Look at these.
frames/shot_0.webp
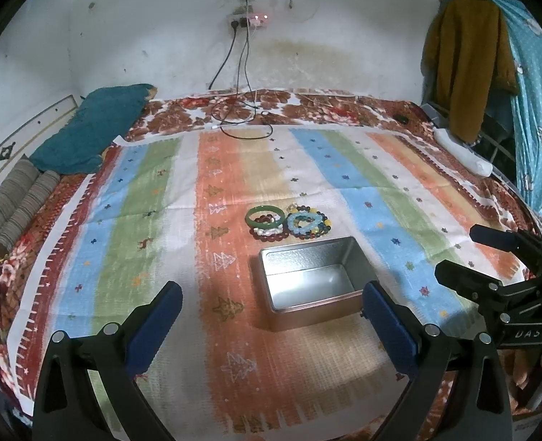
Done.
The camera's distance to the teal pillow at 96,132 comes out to 567mm.
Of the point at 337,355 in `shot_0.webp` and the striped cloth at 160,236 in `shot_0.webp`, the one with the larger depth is the striped cloth at 160,236 in `shot_0.webp`.
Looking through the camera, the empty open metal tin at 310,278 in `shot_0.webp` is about 325mm away.
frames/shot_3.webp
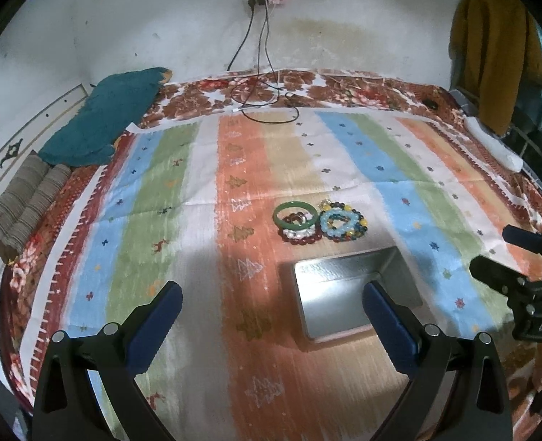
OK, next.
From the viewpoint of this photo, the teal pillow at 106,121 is 548mm away.
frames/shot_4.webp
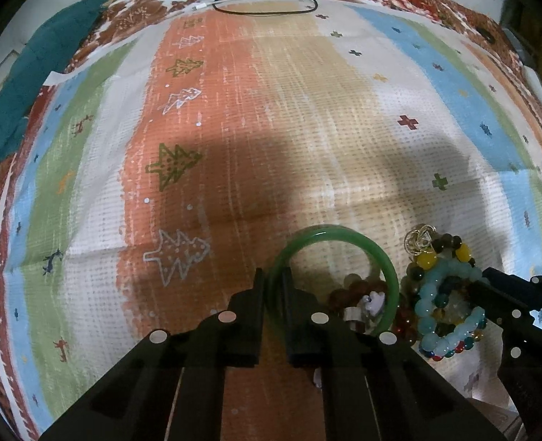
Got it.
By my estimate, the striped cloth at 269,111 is 154mm from the camera.
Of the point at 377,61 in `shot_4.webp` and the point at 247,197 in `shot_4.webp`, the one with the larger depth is the point at 377,61 in `shot_4.webp`.
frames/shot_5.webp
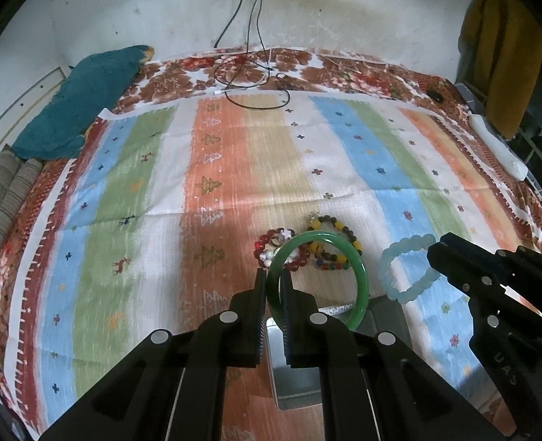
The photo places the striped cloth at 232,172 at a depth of 375mm.
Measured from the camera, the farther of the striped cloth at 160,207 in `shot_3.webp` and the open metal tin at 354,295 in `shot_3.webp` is the striped cloth.
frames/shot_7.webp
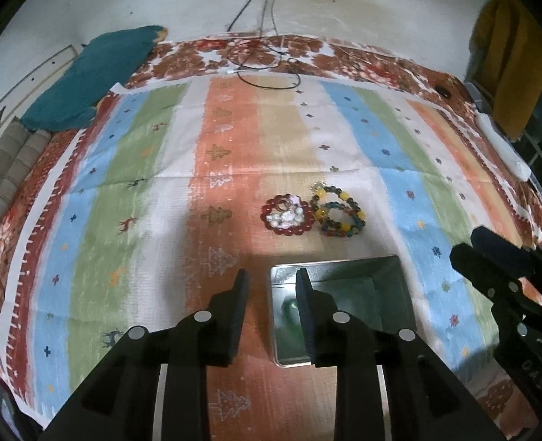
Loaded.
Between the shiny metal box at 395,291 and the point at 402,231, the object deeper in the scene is the point at 402,231.
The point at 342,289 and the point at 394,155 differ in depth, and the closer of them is the point at 342,289.
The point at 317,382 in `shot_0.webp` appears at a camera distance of 206mm.
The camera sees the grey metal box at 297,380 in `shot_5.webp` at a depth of 195mm.
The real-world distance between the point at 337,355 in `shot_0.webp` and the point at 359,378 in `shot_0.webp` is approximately 44mm.
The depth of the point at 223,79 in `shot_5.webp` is 609mm.
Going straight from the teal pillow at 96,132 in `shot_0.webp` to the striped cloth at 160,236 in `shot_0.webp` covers 591mm.
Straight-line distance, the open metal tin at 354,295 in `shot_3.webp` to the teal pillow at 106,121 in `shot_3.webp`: 855mm.
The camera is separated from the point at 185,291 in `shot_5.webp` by 248mm.
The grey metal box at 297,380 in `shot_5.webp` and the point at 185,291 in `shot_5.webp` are 170mm apart.
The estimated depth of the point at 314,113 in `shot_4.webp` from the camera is 152mm.
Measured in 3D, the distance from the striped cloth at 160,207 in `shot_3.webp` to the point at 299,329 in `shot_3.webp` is 326mm.
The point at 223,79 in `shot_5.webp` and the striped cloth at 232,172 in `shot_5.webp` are 455mm apart.
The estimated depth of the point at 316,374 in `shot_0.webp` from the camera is 214mm.
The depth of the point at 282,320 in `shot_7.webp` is 223mm.
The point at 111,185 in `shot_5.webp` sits 349mm from the camera.
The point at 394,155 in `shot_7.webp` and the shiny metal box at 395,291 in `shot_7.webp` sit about 314mm from each other.
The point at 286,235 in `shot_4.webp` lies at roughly 125mm from the camera.
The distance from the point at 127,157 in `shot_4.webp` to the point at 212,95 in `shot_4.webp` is 87mm.
